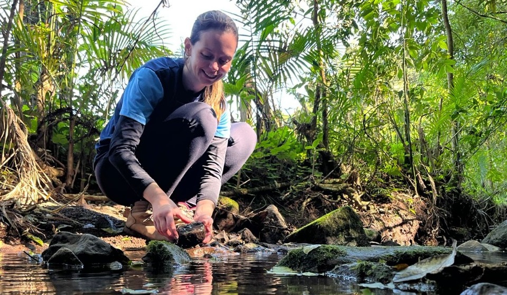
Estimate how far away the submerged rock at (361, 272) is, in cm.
125.9
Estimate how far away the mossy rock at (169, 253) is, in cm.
173.0
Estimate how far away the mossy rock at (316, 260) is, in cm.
155.6
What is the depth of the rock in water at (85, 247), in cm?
169.5
